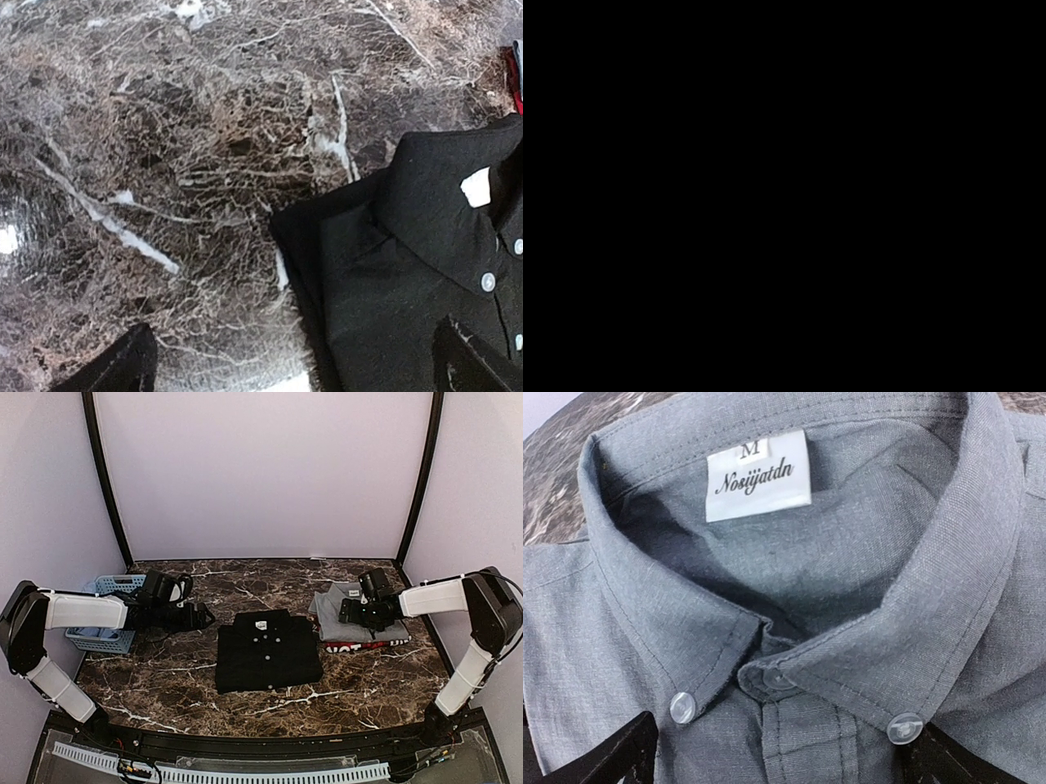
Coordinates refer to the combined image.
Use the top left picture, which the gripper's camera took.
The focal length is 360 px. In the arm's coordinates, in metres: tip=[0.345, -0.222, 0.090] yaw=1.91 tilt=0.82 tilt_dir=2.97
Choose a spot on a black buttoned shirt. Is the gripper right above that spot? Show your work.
Black buttoned shirt: at (452, 289)
Spot straight below the gripper: (223, 307)
Error right in the picture ≈ 0.126 m
Error up in the picture ≈ -0.001 m
Picture right, in the arm's axes = (cos(yaw), sin(yaw)) = (cos(1.91), sin(1.91)) = (-0.333, 0.943)
Picture up, in the arm's axes = (-sin(yaw), cos(yaw)) = (-0.943, -0.333)
Move = error right × picture right + error up × picture up = 0.126 × (-0.333, 0.943) + (-0.001) × (-0.943, -0.333) = (-0.041, 0.119) m
Target = tip + move = (0.345, -0.222) + (-0.041, 0.119) = (0.304, -0.103) m
Distance to move = √((-0.041)² + 0.119²) = 0.126 m
Lined up (within 0.02 m)? 0.126 ≥ 0.02, so no
